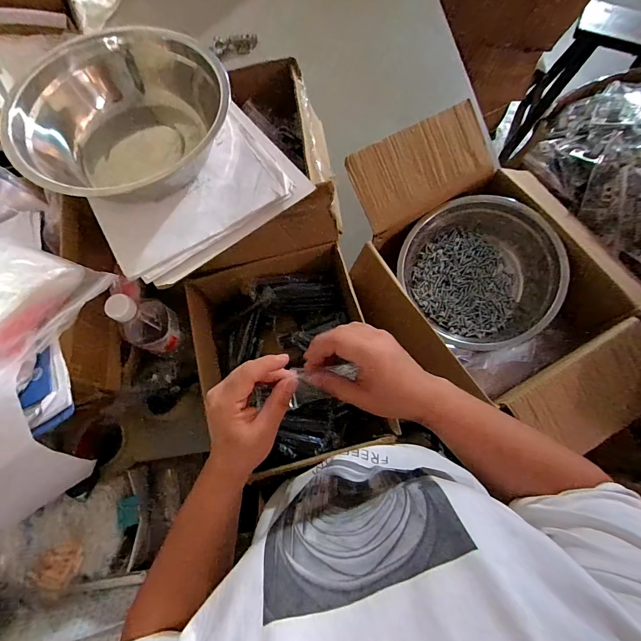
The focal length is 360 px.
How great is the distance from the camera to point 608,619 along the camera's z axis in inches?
7.65

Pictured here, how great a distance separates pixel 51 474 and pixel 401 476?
382mm

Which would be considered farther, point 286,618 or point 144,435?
point 144,435

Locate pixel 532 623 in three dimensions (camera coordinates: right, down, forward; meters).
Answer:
(0.120, 0.171, 0.201)

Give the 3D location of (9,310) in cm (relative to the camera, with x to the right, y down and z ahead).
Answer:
(-31.7, -1.0, 36.4)

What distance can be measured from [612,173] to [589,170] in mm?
35

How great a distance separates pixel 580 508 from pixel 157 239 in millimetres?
505

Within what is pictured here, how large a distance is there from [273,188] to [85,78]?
26.3cm

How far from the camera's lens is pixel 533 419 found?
467 millimetres

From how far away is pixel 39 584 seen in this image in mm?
502

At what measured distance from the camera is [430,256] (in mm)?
635

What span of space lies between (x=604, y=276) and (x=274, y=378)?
498mm

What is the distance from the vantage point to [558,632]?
0.641 feet

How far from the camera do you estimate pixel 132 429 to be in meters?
0.567

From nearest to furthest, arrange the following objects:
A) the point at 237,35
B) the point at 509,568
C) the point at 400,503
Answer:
the point at 509,568, the point at 400,503, the point at 237,35

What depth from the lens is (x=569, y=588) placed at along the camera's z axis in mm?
215

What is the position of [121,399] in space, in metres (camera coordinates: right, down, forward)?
(-0.312, 0.124, 0.559)

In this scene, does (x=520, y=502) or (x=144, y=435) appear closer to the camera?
(x=520, y=502)

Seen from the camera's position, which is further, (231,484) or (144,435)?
(144,435)

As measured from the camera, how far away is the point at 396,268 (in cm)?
59.8

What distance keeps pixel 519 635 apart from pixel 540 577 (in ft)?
0.135

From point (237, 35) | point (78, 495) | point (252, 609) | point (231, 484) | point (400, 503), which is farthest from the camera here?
point (237, 35)

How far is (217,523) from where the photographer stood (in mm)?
335
